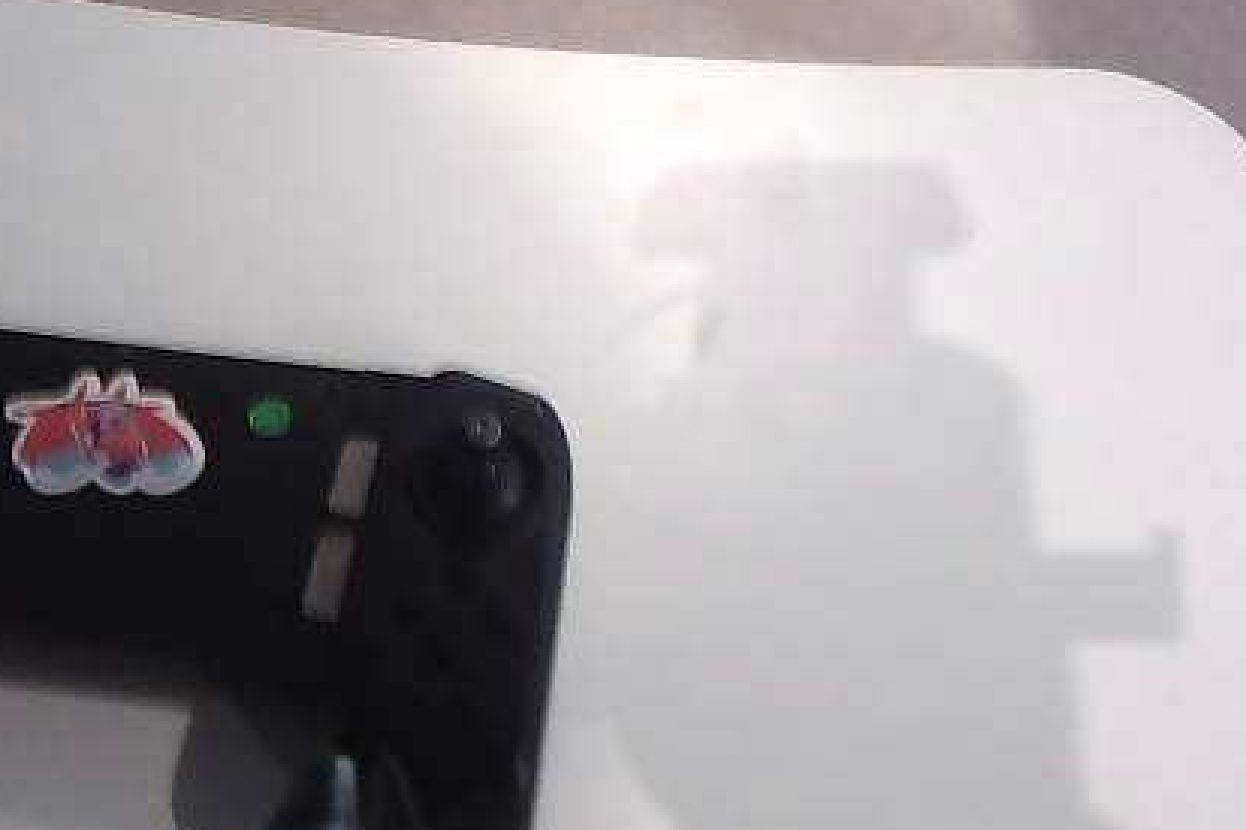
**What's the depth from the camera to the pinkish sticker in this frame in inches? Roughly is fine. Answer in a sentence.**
That's 13 inches.

